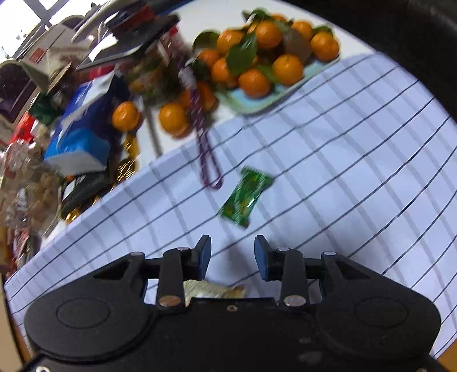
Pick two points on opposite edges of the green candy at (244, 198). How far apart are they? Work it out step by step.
Real size ≈ 5.7 cm
Endpoints: (232, 222), (260, 170)
Size in the image = √((260 − 232)² + (222 − 170)²) = 59 px
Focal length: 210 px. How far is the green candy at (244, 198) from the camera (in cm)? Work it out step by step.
Distance from the camera = focal length × real size / size in the image = 210 × 5.7 / 59 = 20.3 cm
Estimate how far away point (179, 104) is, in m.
0.243
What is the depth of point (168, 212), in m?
0.232
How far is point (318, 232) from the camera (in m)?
0.180
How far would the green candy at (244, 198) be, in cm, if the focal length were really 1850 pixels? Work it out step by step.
Distance from the camera = focal length × real size / size in the image = 1850 × 5.7 / 59 = 178.7 cm
